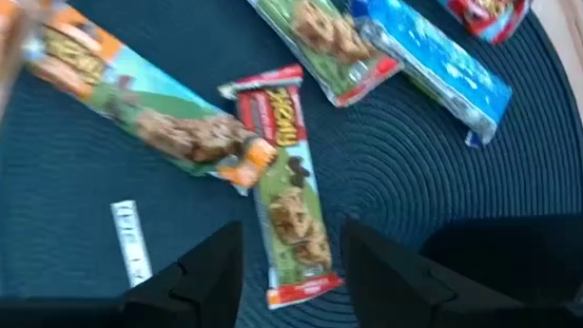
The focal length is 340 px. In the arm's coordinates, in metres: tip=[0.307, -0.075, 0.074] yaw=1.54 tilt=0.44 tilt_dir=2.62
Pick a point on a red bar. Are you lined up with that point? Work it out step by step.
Red bar: at (288, 189)
Spot straight below the gripper: (253, 218)
Offset right in the picture ≈ 0.017 m
Offset up in the picture ≈ 0.015 m
Picture right, in the arm's axes = (cos(yaw), sin(yaw)) = (cos(1.54), sin(1.54)) = (0.031, 1.000)
Picture up, in the arm's axes = (-sin(yaw), cos(yaw)) = (-1.000, 0.031)
Move = offset right · picture right + offset up · picture up = 0.017 · (0.031, 1.000) + 0.015 · (-1.000, 0.031) = (-0.014, 0.017) m
Goal = tip + move = (0.307, -0.075) + (-0.014, 0.017) = (0.293, -0.058) m
Distance to move = √((-0.014)² + 0.017²) = 0.022 m
Lined up (within 0.02 m)? 0.022 ≥ 0.02, so no
